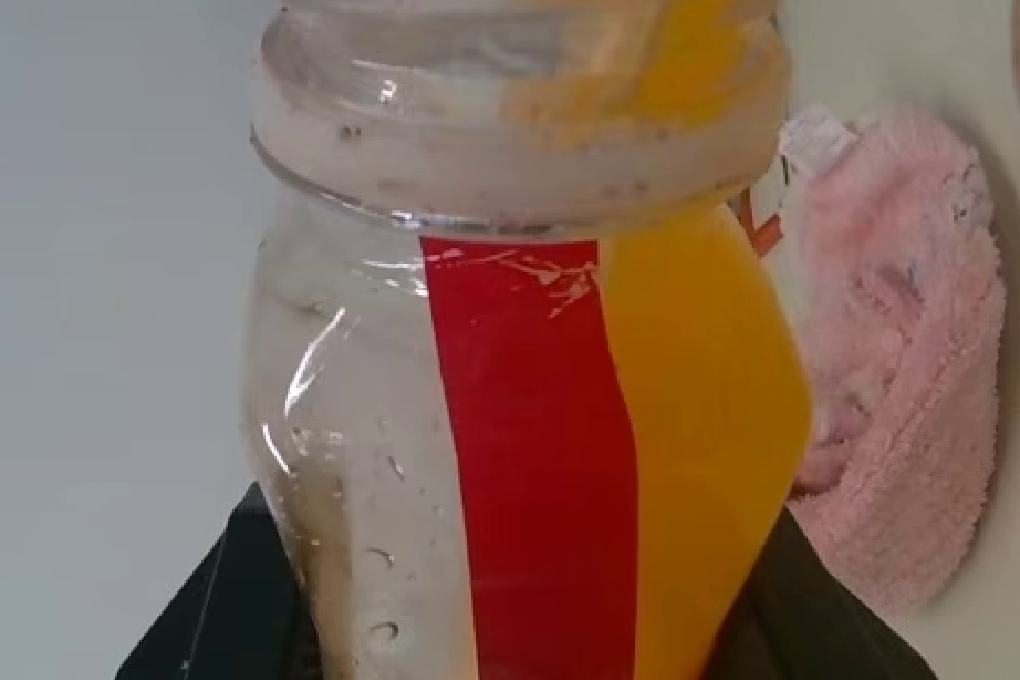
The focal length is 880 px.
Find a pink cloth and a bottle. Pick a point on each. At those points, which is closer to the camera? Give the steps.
Pink cloth: pixel (897, 337), depth ≈ 31.6 cm
Bottle: pixel (529, 393), depth ≈ 5.9 cm
Depths: 5.9 < 31.6
Answer: bottle
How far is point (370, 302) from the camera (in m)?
0.064
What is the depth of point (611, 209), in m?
0.061
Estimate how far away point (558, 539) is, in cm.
6.1
